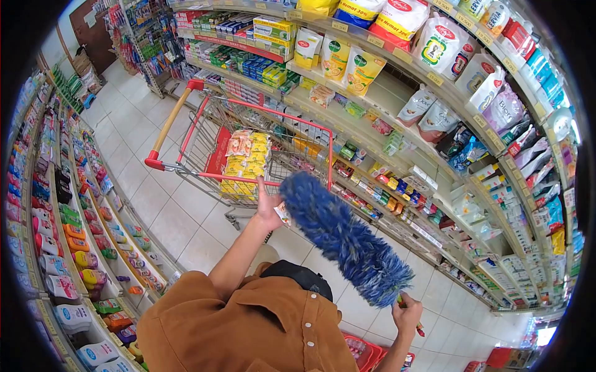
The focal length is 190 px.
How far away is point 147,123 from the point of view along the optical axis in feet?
4.393

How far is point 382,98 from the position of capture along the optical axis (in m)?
0.631

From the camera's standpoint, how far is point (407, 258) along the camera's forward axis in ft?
4.386

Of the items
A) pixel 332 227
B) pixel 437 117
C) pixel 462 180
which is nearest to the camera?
pixel 332 227

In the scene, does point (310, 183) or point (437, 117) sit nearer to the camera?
point (310, 183)

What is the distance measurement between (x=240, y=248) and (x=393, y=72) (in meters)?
0.945

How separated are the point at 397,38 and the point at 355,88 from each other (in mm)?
257

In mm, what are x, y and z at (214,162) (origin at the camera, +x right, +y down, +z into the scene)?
(-352, -109, 748)

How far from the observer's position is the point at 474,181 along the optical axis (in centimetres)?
50.6

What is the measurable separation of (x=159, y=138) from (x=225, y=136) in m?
0.340

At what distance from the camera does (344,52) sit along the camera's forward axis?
531mm

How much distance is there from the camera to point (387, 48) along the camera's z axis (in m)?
0.393

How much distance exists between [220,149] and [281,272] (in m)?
0.587

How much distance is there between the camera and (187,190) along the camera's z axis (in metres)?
1.252

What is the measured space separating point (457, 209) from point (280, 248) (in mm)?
1102

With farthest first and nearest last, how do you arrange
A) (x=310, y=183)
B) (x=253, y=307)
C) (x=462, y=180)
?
(x=462, y=180)
(x=310, y=183)
(x=253, y=307)

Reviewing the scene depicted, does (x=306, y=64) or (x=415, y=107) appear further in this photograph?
(x=306, y=64)

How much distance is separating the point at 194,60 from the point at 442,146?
4.588 ft

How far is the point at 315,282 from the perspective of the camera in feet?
1.474

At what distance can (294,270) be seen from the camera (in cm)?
45.6

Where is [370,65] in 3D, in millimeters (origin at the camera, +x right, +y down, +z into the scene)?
(241, -408, 505)

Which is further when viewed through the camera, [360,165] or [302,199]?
[360,165]

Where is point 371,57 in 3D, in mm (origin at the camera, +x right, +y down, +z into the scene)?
(237, -423, 476)
